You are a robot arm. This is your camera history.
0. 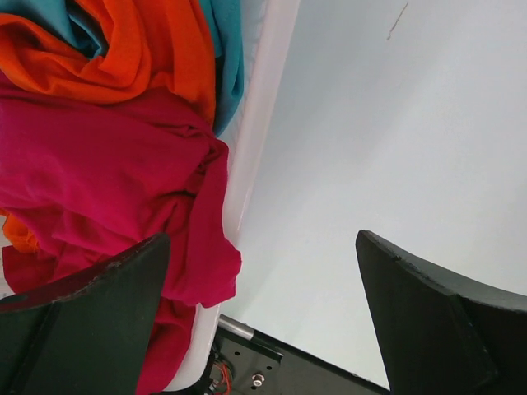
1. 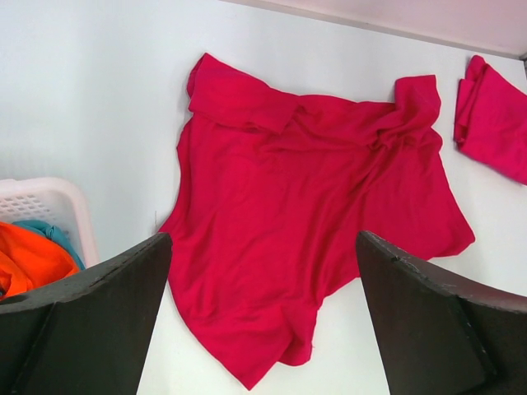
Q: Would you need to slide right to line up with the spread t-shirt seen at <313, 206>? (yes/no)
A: Yes.
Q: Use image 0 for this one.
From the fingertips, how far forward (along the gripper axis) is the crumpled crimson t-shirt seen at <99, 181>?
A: The crumpled crimson t-shirt seen at <99, 181>: 3.0 cm.
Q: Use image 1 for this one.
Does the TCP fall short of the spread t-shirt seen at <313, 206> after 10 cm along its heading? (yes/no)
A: Yes.
